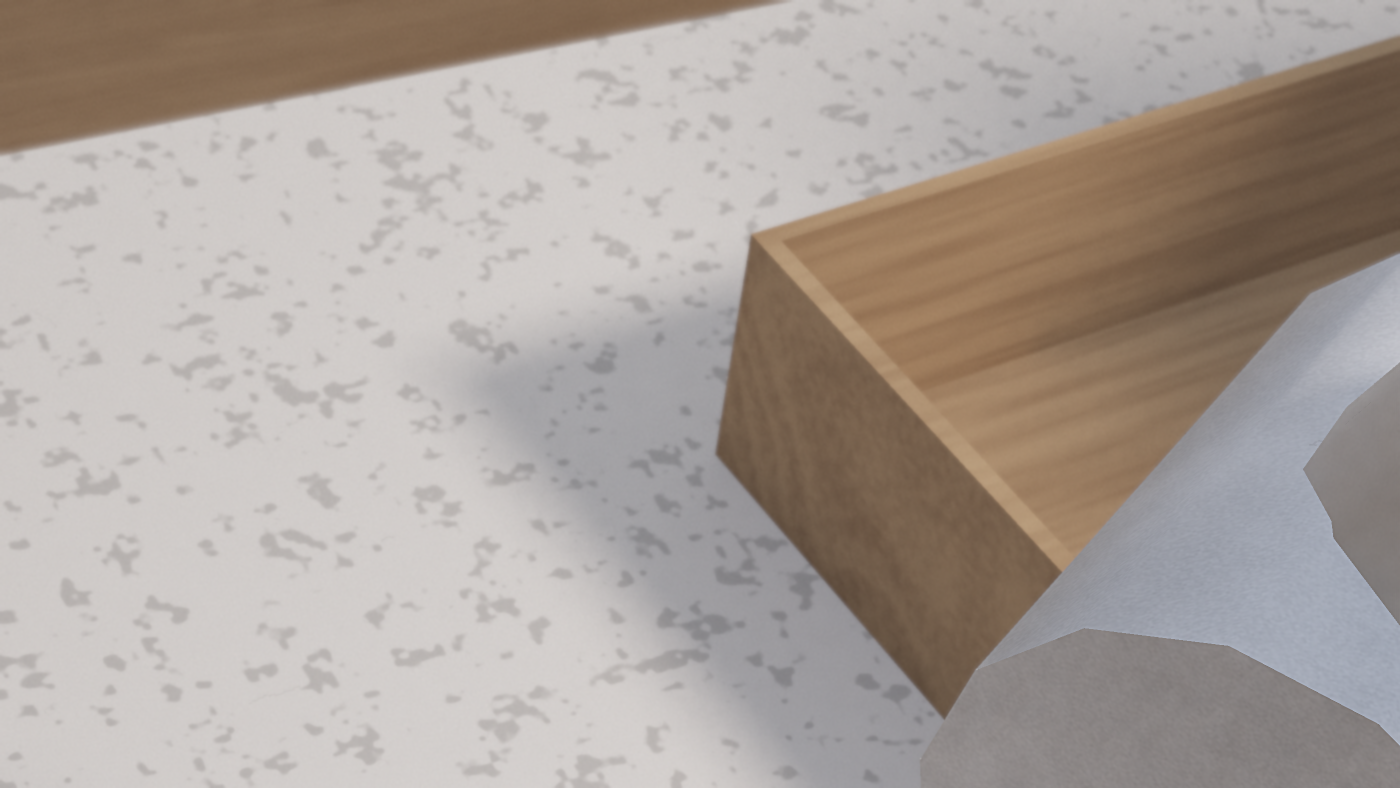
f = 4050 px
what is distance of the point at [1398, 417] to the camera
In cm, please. 51.6 centimetres
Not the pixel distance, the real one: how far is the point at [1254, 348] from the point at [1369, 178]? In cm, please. 5.1 centimetres
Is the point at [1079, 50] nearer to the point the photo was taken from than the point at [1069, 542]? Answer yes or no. no
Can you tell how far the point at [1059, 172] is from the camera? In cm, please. 83.6 centimetres
